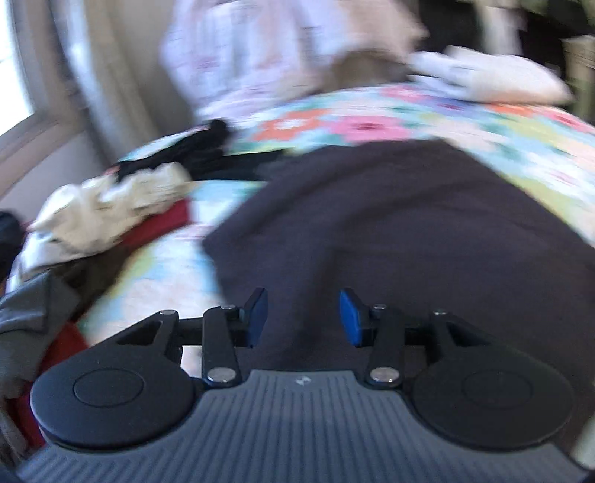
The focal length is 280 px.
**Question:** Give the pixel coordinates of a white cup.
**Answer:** I can't tell, because I don't see any white cup.

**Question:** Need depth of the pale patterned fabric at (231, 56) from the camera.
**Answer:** Roughly 754 mm.

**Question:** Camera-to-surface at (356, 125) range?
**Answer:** 517 mm, roughly.

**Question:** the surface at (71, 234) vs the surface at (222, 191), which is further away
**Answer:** The surface at (222, 191), it's more distant.

